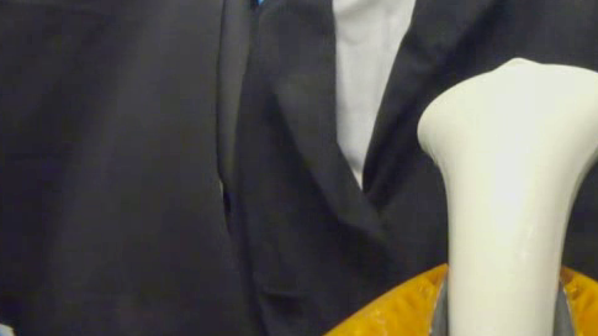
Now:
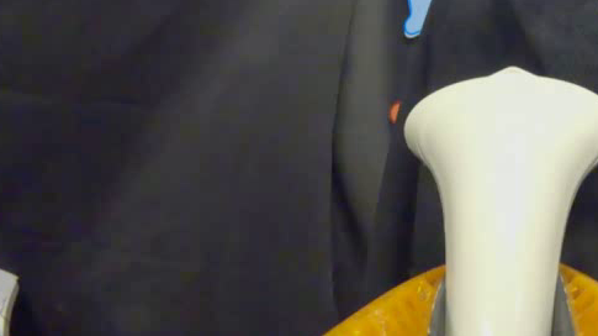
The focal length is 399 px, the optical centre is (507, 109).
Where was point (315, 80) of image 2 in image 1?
[194, 117]
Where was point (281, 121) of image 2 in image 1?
[173, 158]
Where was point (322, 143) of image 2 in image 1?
[210, 173]
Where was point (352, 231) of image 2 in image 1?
[251, 248]
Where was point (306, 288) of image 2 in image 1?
[225, 304]
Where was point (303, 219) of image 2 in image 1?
[208, 242]
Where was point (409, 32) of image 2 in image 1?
hidden
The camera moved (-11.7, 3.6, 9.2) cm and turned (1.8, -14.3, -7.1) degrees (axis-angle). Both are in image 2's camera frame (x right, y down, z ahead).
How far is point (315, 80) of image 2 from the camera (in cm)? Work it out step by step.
Same point in image 1: (194, 117)
Lens distortion: too large to triangulate
Depth ≈ 77.1 cm
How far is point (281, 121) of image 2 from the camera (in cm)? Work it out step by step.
Same point in image 1: (173, 158)
Lens distortion: too large to triangulate
Depth ≈ 69.2 cm
